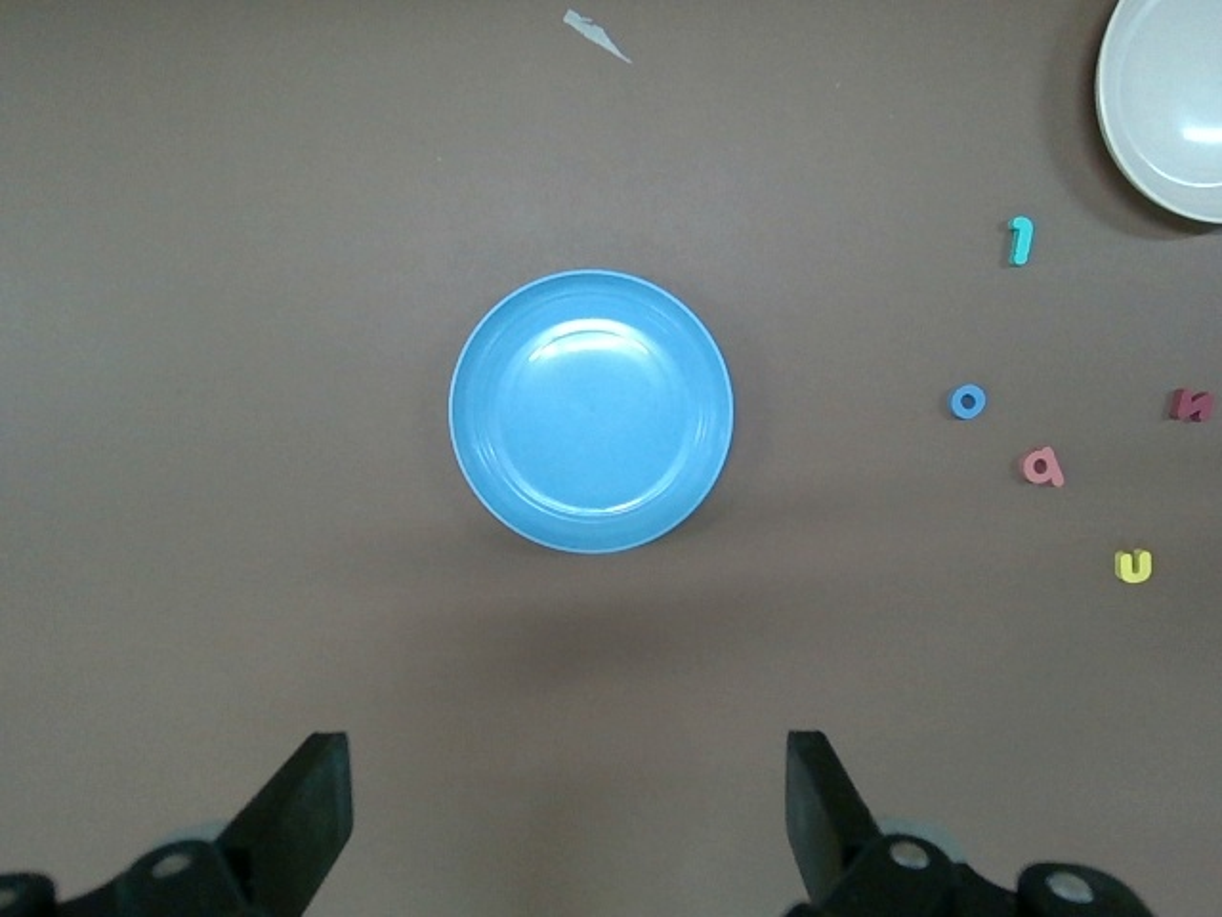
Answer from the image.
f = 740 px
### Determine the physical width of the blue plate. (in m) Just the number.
0.198

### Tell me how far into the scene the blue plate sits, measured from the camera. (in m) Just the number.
0.533

